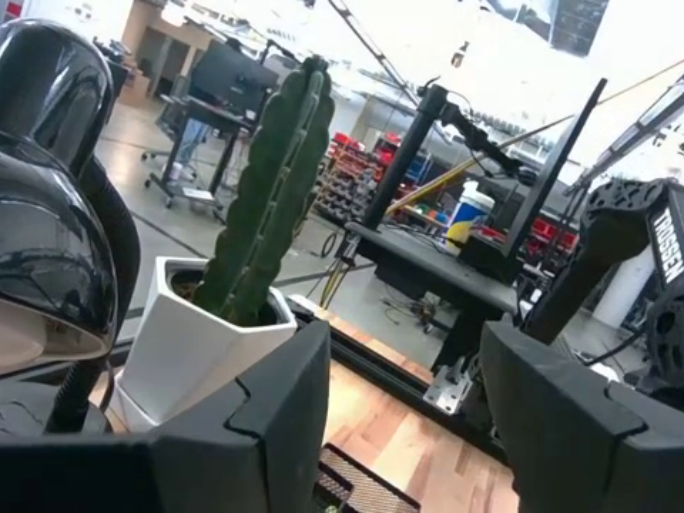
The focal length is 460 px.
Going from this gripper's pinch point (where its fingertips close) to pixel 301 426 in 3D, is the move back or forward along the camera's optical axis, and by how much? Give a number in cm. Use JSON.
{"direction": "back", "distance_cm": 3.2}

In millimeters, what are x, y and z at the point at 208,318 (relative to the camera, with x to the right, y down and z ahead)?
(-107, 50, 377)

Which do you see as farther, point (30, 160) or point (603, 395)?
point (30, 160)

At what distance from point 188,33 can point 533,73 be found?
10.564 ft

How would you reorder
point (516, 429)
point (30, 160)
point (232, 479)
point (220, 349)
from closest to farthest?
point (232, 479) → point (516, 429) → point (30, 160) → point (220, 349)

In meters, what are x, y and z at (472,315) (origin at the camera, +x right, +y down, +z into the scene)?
(0.279, 0.127, 0.973)

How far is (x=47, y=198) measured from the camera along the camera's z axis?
0.199 meters

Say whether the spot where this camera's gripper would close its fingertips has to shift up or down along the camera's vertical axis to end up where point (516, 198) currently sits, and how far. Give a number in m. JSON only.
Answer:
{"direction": "up", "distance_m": 0.203}

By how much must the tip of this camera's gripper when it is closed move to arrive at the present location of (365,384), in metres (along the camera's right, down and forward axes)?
(0.020, 0.173, 0.587)

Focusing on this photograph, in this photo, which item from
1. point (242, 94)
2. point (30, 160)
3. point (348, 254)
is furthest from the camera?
point (242, 94)

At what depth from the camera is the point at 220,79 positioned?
11.441ft

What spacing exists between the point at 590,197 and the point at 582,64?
3.494m

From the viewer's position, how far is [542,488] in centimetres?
7.5

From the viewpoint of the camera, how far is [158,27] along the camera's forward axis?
4563 mm

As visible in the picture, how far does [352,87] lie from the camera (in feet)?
14.244

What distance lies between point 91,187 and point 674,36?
3796 mm

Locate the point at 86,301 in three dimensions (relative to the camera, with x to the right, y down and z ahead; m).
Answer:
(-0.110, 0.020, 0.205)

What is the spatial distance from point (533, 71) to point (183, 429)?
4123 mm

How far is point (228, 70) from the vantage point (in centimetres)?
350.2

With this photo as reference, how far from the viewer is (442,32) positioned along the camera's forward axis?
12.798 ft

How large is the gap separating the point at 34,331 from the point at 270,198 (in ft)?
0.745

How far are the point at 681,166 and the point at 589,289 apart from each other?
3814 mm

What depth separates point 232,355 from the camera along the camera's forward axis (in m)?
0.389

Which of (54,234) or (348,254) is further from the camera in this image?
(348,254)

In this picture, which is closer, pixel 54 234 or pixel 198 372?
pixel 54 234

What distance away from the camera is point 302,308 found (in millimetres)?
810

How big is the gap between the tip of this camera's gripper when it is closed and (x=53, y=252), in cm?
16.1
